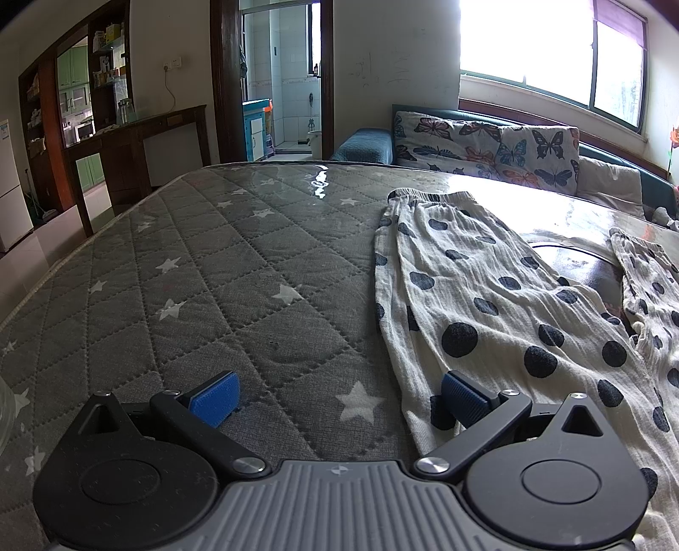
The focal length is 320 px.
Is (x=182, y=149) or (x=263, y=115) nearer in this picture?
(x=182, y=149)

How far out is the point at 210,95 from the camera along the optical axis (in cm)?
176.5

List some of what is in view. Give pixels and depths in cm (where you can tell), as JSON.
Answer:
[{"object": "table", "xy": [191, 276], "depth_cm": 24.1}, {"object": "butterfly-print sofa", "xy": [488, 144], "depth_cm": 144.7}, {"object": "window", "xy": [552, 51]}]

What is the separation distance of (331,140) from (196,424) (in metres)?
2.089

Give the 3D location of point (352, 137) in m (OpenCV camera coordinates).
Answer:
(0.057, -0.770, 1.365)

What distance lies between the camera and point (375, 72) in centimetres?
156.3

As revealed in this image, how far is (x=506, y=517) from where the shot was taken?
41mm

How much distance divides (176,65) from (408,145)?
1815mm

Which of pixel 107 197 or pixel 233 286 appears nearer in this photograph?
pixel 233 286

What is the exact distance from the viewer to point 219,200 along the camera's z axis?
38.2 centimetres

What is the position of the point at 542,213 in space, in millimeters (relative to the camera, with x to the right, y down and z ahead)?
(284, -122, 370)

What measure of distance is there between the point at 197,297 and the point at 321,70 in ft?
6.525

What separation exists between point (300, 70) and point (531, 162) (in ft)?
10.955

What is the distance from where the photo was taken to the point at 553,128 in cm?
132.2

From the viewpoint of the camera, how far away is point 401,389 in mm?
155

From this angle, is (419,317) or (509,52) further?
(509,52)

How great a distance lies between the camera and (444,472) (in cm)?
5.9

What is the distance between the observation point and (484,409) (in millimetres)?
101
